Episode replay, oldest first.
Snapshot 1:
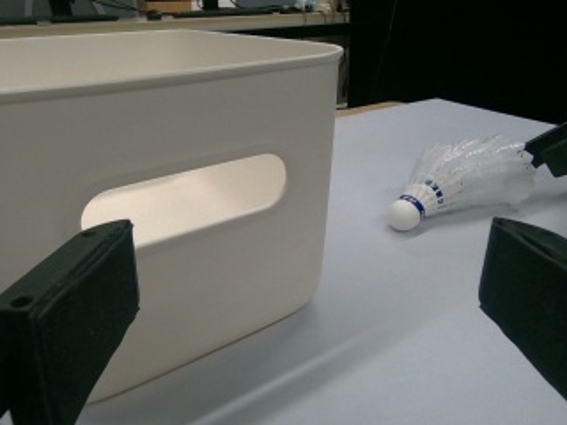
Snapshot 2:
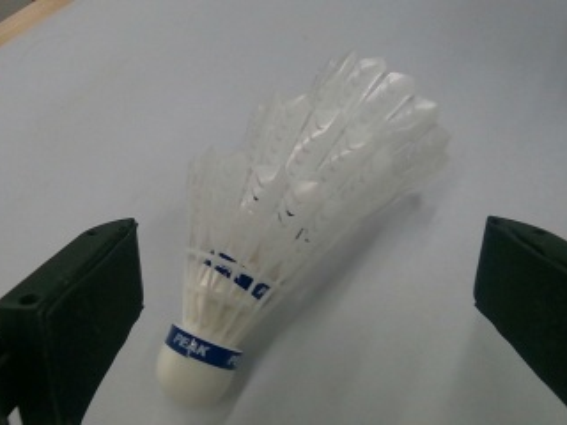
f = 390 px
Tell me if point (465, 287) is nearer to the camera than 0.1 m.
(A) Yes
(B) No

B

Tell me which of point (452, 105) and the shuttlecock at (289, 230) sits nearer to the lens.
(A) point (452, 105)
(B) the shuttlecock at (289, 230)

B

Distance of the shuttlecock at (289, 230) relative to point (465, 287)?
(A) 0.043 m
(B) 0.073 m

B

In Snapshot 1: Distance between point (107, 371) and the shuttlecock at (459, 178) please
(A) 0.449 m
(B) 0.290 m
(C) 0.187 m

B

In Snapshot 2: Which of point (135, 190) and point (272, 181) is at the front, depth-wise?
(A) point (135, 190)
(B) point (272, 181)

B

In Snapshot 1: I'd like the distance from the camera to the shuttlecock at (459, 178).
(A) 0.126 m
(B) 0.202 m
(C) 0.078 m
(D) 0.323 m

D

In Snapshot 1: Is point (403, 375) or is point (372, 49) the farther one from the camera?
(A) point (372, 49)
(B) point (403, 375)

A

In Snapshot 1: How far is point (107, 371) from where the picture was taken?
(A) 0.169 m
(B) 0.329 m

A

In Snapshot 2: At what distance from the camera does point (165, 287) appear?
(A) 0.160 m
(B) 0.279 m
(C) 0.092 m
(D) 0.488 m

A

